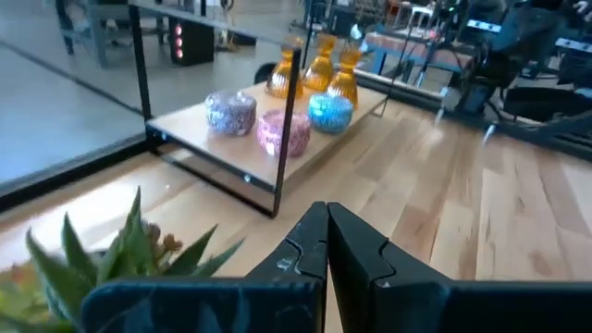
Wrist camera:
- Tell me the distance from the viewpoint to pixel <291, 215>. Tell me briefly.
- Pixel <291, 215> sits 0.343 m from the camera.
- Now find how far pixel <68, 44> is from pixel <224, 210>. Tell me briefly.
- Pixel <224, 210> and pixel <68, 44> sit about 3.960 m from each other.
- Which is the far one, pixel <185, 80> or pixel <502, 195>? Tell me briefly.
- Between pixel <185, 80> and pixel <502, 195>, the more distant from the lens is pixel <185, 80>.
